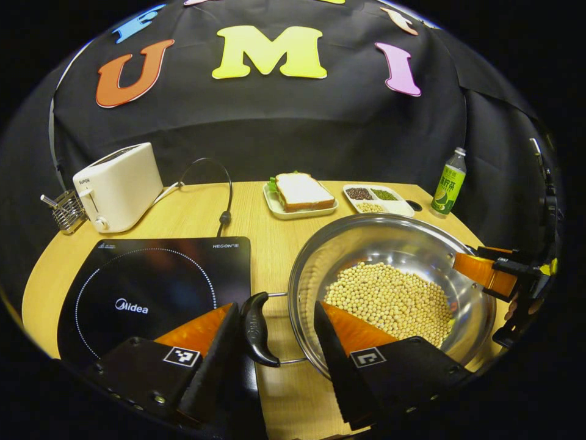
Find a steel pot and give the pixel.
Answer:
(376,245)

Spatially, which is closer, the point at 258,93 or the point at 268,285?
the point at 268,285

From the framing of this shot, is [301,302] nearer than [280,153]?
Yes

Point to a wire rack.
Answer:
(68, 211)

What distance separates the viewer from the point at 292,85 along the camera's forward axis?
0.43 meters

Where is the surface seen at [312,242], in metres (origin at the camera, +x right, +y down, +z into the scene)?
(0.019, 0.025, 0.191)

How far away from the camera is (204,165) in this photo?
52.4cm

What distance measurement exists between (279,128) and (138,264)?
514 millimetres

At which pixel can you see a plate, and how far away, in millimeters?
(291, 215), 345 millimeters

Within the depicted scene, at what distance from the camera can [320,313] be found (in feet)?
0.42

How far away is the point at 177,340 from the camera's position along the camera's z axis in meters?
0.07

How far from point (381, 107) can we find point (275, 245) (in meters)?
0.57

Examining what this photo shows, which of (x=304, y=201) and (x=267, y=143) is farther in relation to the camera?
(x=267, y=143)

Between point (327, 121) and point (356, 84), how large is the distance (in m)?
0.18

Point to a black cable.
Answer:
(225,219)

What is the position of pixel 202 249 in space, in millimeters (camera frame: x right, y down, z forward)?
(-111, 41, 218)

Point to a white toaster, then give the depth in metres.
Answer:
(119,186), 0.246 metres

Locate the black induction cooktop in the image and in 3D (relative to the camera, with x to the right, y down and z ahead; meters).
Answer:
[155, 287], at (-0.144, 0.081, 0.157)

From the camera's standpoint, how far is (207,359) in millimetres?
64

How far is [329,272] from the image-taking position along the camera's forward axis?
0.21m

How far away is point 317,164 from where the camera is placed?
1.886 feet

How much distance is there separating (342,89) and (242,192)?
45.6cm

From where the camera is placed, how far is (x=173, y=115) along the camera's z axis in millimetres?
419
